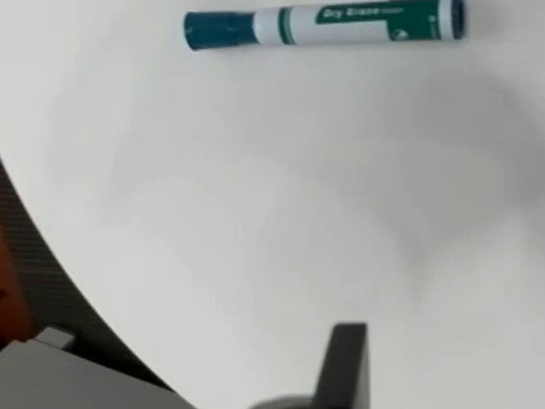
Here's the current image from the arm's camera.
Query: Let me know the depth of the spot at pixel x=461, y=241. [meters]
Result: The spot at pixel x=461, y=241 lies at roughly 0.382 m from the camera.
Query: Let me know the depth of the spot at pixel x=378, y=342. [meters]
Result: The spot at pixel x=378, y=342 lies at roughly 0.421 m from the camera.
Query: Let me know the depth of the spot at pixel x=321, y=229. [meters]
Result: The spot at pixel x=321, y=229 lies at roughly 0.404 m from the camera.
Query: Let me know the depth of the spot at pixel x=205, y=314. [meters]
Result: The spot at pixel x=205, y=314 lies at roughly 0.447 m from the camera.
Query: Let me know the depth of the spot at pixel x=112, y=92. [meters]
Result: The spot at pixel x=112, y=92 lies at roughly 0.408 m from the camera.
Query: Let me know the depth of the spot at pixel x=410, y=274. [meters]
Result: The spot at pixel x=410, y=274 lies at roughly 0.399 m from the camera.
